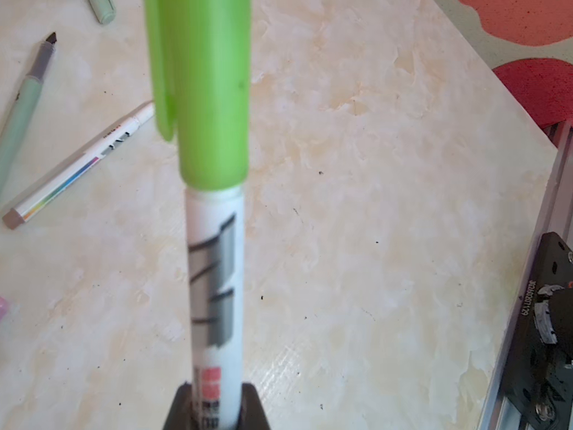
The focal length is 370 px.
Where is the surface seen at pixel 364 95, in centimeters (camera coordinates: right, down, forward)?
(7.4, -11.3, 38.7)

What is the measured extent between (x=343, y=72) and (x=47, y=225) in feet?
0.992

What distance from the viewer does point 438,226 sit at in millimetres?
392

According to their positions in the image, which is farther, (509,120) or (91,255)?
(509,120)

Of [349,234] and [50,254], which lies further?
[349,234]

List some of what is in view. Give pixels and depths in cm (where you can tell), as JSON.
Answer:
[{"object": "white printed pen", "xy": [211, 295], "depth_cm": 6.4}, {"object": "lime cap", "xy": [200, 11]}]

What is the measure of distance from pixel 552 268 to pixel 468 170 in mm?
129

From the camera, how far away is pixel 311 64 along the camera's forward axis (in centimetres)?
35.9

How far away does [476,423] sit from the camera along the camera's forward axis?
1.135ft

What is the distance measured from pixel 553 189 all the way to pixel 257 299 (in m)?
0.442

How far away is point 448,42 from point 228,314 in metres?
0.534

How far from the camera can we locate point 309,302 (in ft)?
0.943

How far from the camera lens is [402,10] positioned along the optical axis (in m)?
0.472

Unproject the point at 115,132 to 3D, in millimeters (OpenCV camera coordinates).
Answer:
(-114, -51, 225)

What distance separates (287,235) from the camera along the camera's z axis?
0.292 metres

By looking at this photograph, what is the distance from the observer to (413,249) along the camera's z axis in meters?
0.363

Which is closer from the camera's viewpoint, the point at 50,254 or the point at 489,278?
the point at 50,254

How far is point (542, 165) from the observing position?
1.749 feet
